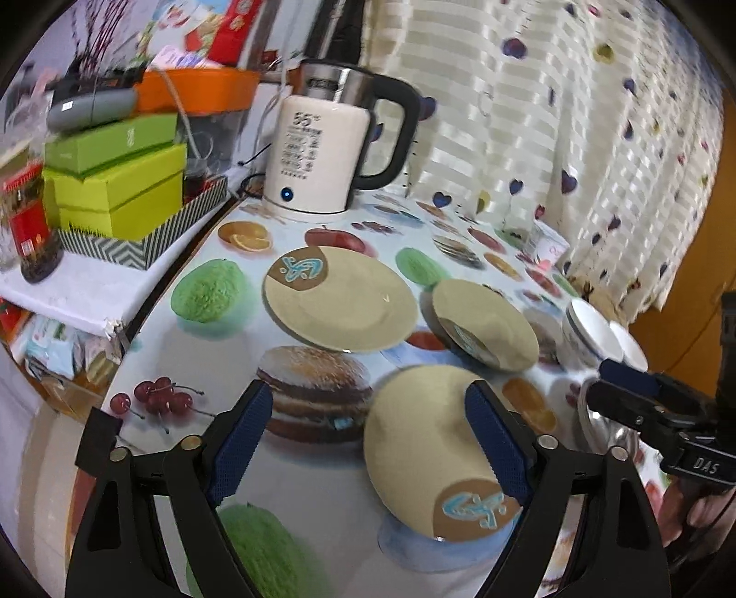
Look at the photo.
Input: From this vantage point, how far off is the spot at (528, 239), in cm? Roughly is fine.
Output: 59
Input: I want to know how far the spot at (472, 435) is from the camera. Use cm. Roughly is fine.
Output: 20
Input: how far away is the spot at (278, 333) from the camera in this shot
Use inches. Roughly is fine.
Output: 9
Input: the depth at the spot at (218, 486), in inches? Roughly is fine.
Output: 2
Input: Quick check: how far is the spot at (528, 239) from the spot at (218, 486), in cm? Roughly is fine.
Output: 72
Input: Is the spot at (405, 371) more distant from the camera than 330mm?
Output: Nope
